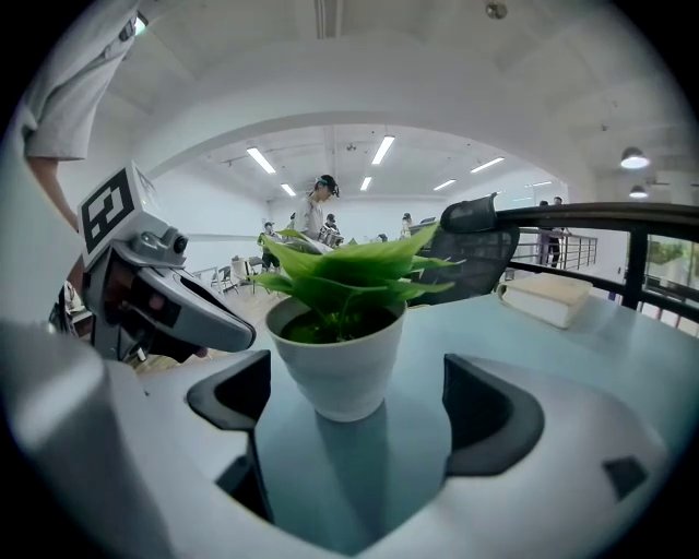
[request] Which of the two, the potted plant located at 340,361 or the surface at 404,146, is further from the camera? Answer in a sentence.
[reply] Of the potted plant located at 340,361 and the surface at 404,146, the one sitting further away is the surface at 404,146.
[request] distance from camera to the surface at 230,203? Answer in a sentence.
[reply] The distance between the lens and the surface at 230,203 is 137 inches.
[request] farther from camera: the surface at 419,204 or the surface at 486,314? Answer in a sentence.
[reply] When the surface at 419,204 and the surface at 486,314 are compared by camera distance, the farther is the surface at 419,204.
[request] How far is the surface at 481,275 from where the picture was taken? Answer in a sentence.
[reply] The surface at 481,275 lies at roughly 21 inches from the camera.
